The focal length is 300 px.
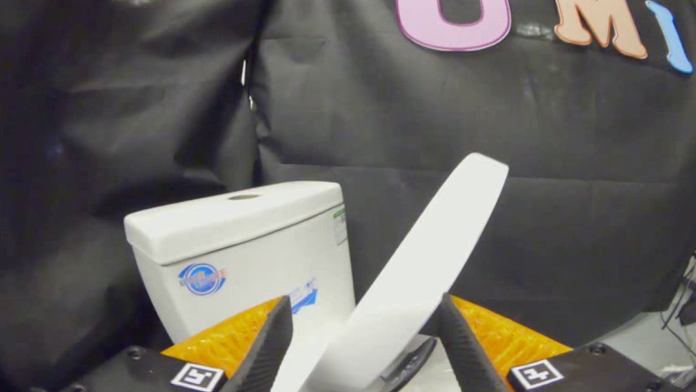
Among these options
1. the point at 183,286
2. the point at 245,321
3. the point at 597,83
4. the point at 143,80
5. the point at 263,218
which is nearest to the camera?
the point at 245,321

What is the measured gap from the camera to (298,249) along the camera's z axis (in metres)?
0.385

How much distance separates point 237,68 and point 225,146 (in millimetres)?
212

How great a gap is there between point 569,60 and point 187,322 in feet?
2.858

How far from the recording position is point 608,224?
0.522 meters

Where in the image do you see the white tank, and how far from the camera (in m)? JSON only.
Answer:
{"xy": [237, 248], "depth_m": 0.301}

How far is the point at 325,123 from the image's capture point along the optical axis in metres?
0.659

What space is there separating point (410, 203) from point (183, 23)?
651 millimetres

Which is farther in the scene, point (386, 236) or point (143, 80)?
point (386, 236)

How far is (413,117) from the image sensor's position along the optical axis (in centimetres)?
61.4

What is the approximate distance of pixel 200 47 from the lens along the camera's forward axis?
47.3cm

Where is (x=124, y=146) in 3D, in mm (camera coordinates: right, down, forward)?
(-354, -83, 365)

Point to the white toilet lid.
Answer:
(437, 239)

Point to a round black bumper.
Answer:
[408,366]

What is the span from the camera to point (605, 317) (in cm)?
57.6

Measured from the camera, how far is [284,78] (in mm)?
647

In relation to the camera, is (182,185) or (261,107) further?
(261,107)

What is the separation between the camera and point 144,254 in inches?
9.59

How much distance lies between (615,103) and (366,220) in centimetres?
70.8

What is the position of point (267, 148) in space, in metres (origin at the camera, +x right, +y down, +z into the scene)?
(-0.189, -0.125, 0.670)
